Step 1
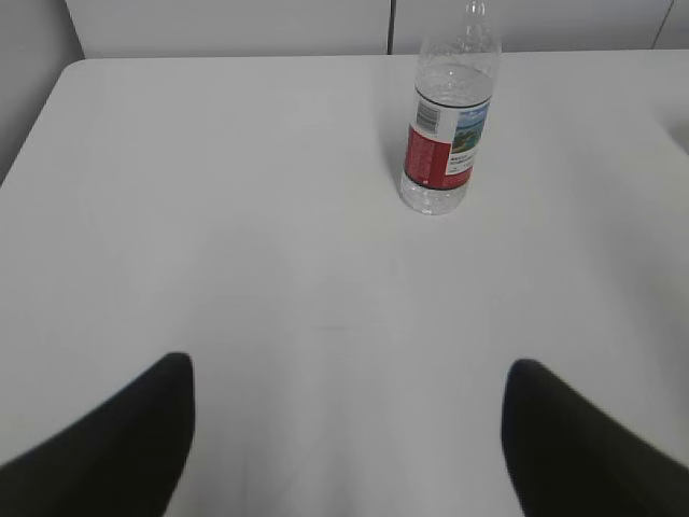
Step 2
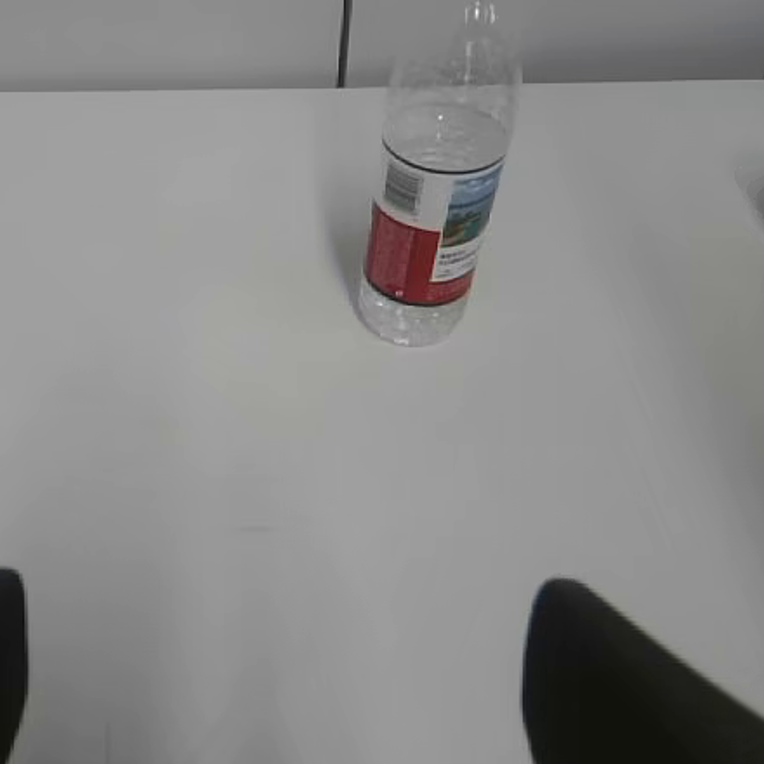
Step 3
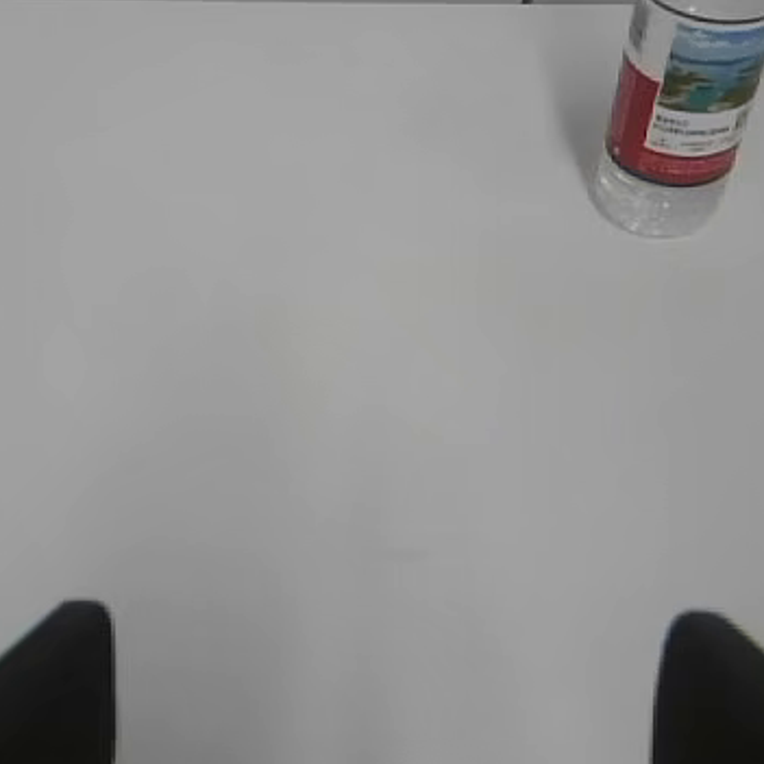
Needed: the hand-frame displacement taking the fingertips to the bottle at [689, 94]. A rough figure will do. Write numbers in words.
right fourteen centimetres; up two centimetres; forward forty-two centimetres
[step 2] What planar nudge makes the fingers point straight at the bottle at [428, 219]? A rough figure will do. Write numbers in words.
right seven centimetres; up zero centimetres
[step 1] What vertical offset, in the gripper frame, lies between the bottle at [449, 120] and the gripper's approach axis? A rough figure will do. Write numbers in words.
up two centimetres
